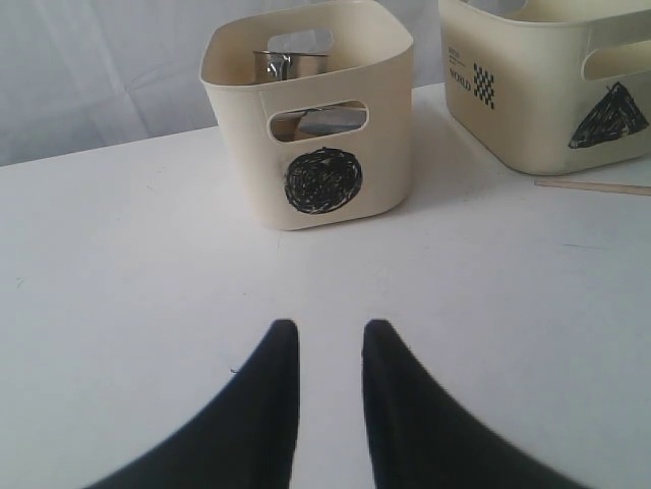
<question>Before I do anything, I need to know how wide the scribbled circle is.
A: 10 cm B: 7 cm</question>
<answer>B</answer>
